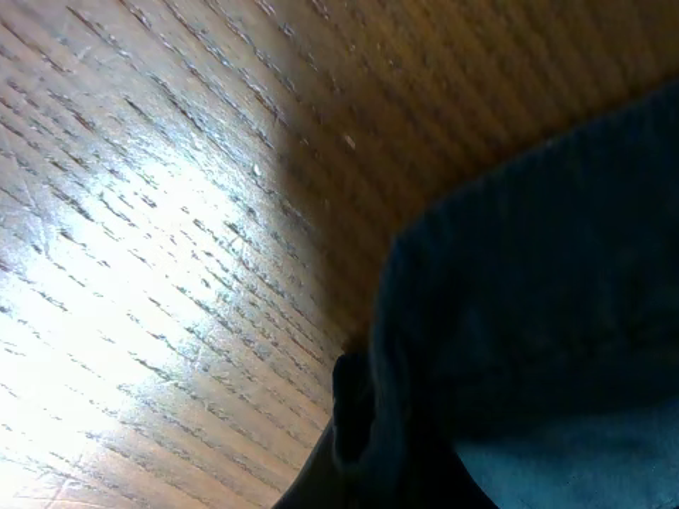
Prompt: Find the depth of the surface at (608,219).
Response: About 7.2 centimeters

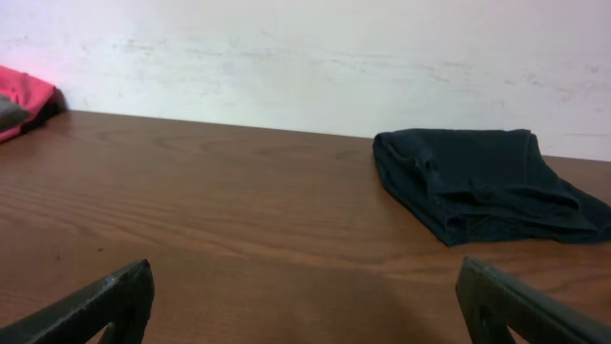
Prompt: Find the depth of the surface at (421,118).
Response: About 57.8 centimeters

